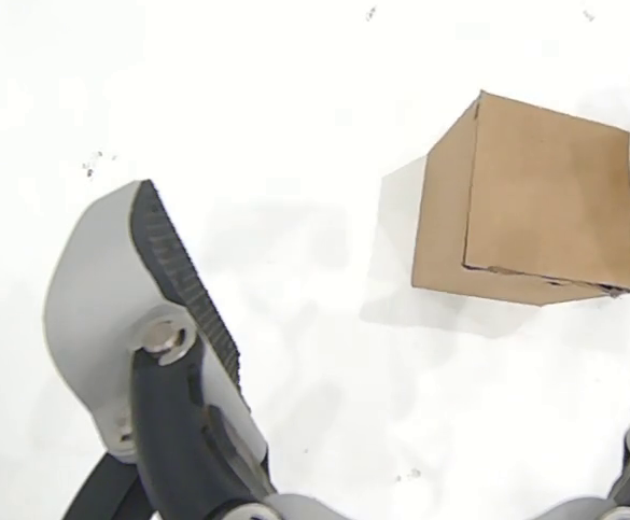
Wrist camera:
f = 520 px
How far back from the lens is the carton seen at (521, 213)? 208mm
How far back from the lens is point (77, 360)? 88mm
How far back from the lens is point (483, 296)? 277mm
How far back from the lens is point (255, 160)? 285mm
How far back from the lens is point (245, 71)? 292mm
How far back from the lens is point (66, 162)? 278mm
